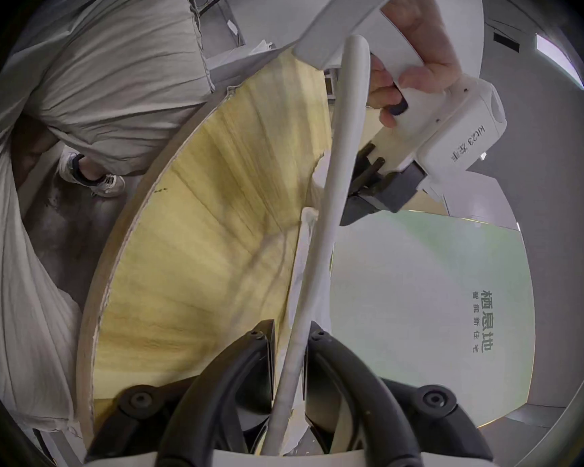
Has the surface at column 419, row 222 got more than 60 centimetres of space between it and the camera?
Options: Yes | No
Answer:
Yes
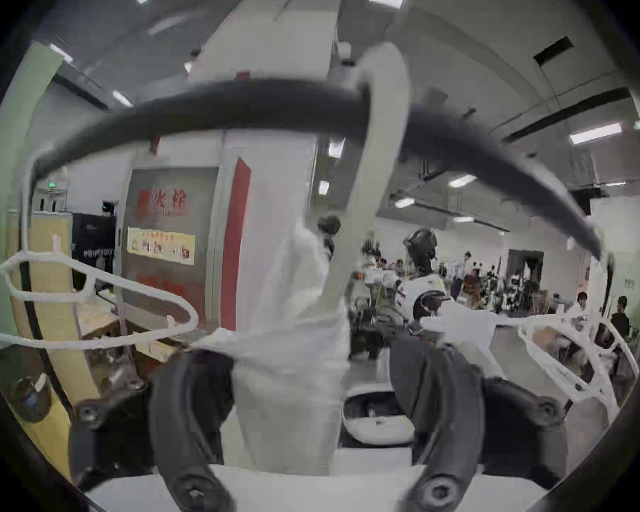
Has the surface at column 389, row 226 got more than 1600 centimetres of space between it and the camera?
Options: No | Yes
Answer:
No
